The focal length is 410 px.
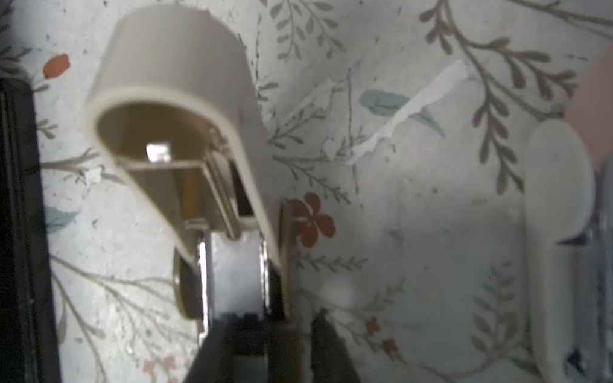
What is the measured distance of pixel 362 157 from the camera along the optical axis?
0.383ft

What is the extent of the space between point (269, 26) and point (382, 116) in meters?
0.041

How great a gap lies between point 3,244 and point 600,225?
0.490 ft

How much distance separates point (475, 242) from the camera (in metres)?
0.117

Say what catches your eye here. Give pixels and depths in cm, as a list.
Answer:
- small beige stapler (180,77): 4.8 cm

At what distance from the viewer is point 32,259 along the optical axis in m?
0.117

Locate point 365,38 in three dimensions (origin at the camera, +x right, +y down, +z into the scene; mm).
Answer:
(17, -42, 114)

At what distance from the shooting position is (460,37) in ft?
0.370

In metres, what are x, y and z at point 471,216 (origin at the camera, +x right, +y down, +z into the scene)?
(0.044, 0.005, 0.117)

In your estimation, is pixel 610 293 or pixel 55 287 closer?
pixel 610 293

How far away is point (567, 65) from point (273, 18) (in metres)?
0.082

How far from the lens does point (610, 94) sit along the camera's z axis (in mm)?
81

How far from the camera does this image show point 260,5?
0.115 metres

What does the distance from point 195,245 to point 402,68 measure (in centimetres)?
7.1

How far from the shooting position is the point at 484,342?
0.390 feet

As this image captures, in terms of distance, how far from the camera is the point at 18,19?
0.118 meters
